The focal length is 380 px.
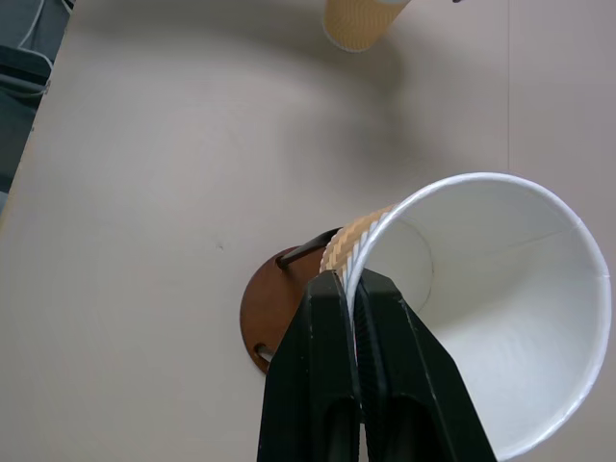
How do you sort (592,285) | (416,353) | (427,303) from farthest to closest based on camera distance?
1. (427,303)
2. (592,285)
3. (416,353)

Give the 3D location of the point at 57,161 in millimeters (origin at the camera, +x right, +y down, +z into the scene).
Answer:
(-162, -47, 246)

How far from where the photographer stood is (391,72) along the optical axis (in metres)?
0.354

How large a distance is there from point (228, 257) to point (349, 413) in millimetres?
213

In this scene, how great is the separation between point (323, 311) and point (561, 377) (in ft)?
0.220

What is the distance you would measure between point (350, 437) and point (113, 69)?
300 millimetres

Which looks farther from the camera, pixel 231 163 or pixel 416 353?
pixel 231 163

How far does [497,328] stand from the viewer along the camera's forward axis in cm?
11.6

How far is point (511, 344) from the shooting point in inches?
4.27

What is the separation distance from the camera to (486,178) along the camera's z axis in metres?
0.079

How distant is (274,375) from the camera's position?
0.211 feet

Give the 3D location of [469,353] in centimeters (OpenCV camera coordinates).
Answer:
(5.3, 3.9, 12.1)

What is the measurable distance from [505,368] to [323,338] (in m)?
0.069

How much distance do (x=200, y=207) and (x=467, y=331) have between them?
0.630 ft

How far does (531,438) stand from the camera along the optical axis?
0.087 meters

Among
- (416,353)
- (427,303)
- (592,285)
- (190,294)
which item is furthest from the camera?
(190,294)

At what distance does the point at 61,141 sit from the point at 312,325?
0.257m

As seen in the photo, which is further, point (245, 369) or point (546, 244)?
point (245, 369)

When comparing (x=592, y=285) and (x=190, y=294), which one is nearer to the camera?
(x=592, y=285)

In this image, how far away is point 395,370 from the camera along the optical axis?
0.063 meters

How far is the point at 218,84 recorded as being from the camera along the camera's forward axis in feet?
0.979

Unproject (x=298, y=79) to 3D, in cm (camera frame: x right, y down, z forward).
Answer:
(-0.4, -13.0, 32.1)

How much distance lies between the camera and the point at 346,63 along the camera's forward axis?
339 millimetres
